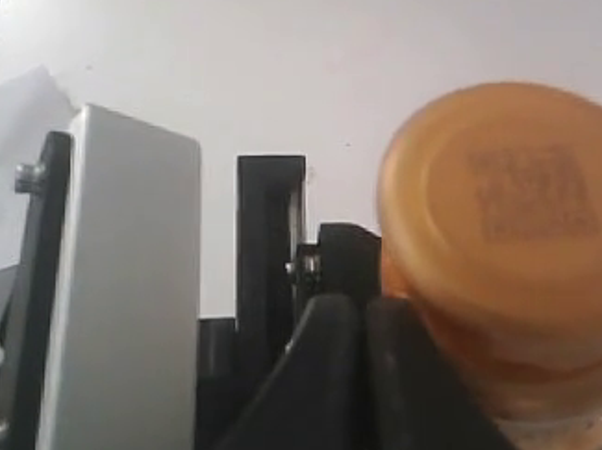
Alignment to the bottle located at column 534, row 219, two components please: lateral and vertical. Answer in millimeters.
Answer:
Right by 24 mm, up by 20 mm.
